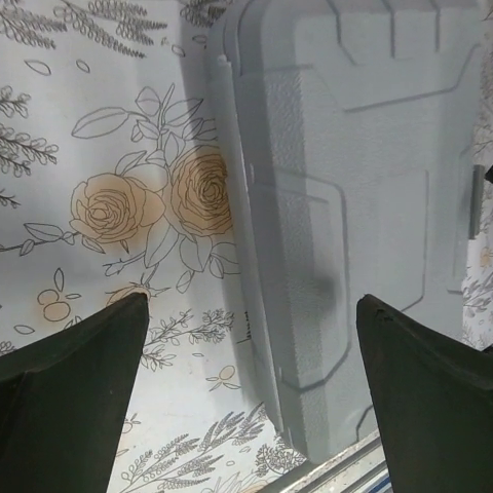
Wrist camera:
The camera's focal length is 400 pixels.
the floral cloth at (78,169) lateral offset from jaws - left by 2.3 inches
